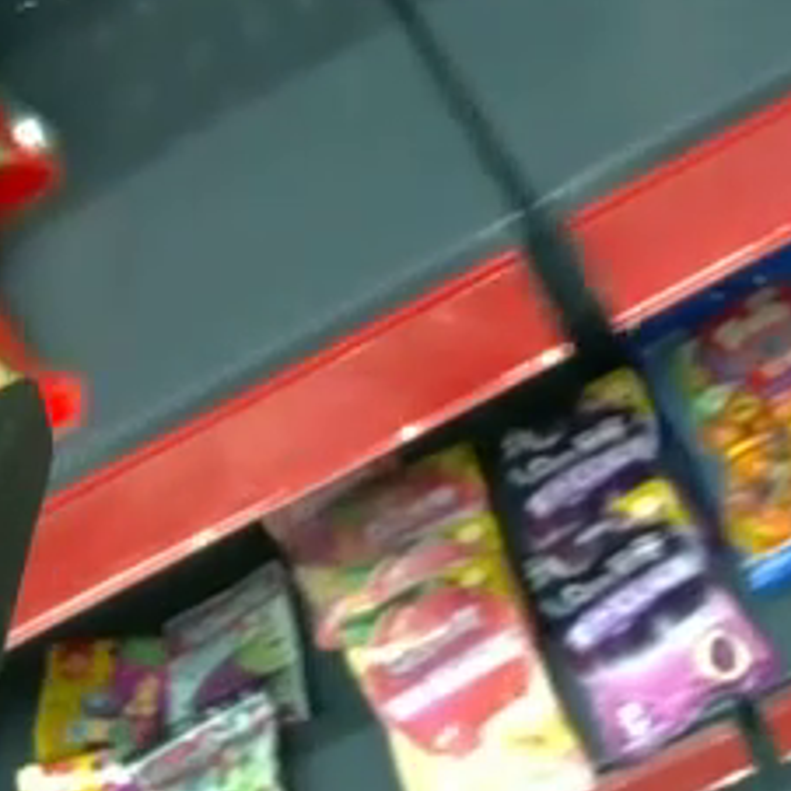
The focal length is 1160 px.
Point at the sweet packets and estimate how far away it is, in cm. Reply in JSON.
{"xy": [561, 596], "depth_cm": 73.9}
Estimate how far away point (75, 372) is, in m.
0.40
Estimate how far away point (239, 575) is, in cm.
86.7
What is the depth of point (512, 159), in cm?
37.4
